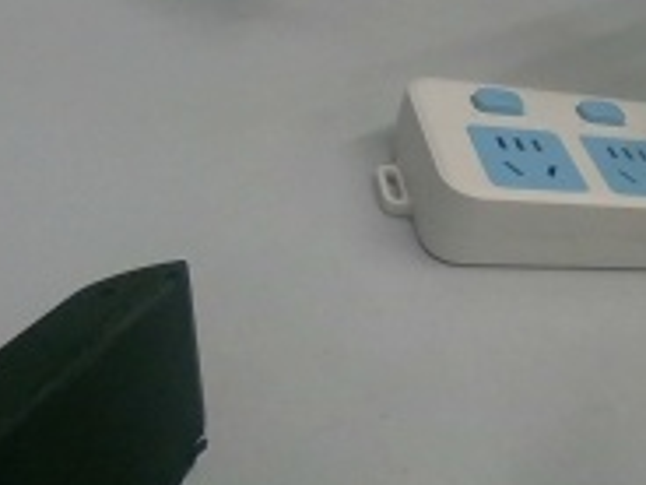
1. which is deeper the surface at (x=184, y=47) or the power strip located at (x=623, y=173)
surface at (x=184, y=47)
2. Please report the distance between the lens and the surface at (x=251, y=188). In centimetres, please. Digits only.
25.8
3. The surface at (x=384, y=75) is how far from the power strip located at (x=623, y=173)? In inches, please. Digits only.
4.9
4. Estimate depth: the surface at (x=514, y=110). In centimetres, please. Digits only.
26.3
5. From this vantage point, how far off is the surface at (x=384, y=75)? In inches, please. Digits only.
13.0
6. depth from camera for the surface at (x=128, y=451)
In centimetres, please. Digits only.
8.2
